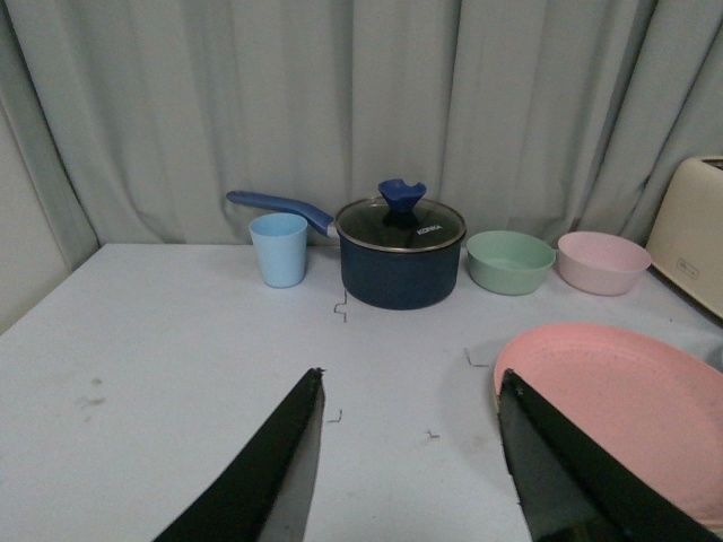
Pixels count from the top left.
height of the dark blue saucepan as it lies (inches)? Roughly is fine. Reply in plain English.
Its top is 5 inches up.
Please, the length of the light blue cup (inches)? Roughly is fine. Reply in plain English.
4 inches, roughly.
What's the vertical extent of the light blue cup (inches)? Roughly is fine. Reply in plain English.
Its top is 3 inches up.
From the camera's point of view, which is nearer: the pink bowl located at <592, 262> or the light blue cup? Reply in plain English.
The light blue cup is closer to the camera.
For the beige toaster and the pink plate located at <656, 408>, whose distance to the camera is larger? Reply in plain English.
The beige toaster is the more distant one.
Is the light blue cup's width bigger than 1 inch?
Yes
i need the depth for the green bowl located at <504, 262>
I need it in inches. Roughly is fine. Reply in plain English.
It's roughly 26 inches from the lens.
